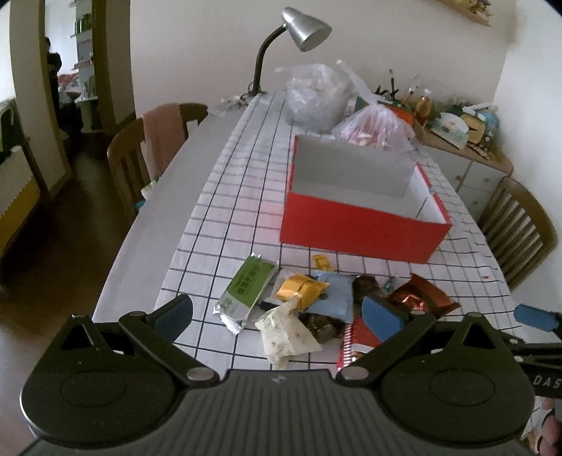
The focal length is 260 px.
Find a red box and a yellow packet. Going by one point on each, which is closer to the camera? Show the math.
Red box: at (361, 217), depth ≈ 36.8 cm
Yellow packet: at (301, 285), depth ≈ 32.9 cm
Depths: 32.9 < 36.8
Closer: yellow packet
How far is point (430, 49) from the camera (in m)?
0.824
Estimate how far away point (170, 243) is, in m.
0.412
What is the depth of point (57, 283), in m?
1.064
